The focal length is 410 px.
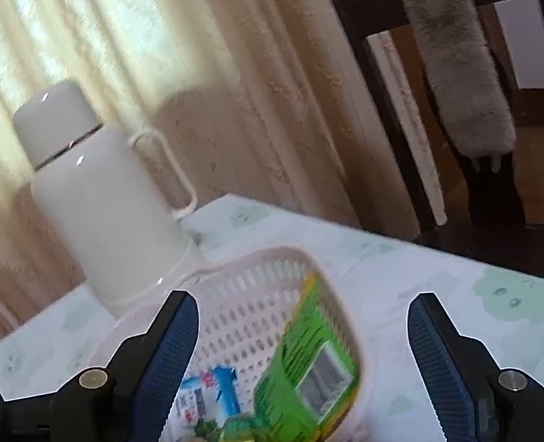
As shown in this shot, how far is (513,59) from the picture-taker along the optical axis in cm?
174.9

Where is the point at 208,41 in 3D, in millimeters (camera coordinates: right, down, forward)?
(-162, -438, 924)

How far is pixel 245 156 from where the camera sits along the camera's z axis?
3.520 feet

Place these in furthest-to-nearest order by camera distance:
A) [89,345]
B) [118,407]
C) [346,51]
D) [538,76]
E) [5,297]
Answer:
[538,76] → [346,51] → [5,297] → [89,345] → [118,407]

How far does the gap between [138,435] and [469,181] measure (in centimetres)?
76.2

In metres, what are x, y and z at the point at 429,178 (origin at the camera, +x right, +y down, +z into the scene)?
(0.544, -0.144, 1.330)

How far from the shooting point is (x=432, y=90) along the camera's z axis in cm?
59.6

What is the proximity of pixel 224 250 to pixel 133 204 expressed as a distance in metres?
0.12

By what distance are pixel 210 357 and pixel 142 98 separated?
0.77 metres

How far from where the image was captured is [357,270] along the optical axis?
316 millimetres

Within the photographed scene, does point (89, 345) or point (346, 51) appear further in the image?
point (346, 51)

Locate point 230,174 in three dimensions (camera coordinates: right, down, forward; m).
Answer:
(-0.112, -0.123, 1.072)

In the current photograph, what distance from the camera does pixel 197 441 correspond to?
20.0cm

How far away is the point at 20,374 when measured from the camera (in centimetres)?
39.5

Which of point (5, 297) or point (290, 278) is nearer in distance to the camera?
point (290, 278)

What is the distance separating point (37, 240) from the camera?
860 mm

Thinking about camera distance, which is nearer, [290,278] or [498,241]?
[290,278]

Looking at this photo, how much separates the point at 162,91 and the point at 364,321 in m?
0.85

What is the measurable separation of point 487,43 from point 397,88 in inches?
26.72

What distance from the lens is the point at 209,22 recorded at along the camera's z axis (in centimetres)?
90.4

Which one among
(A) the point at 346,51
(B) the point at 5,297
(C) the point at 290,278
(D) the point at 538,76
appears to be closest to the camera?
(C) the point at 290,278

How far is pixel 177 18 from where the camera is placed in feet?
2.95

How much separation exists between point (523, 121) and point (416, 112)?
1109 millimetres
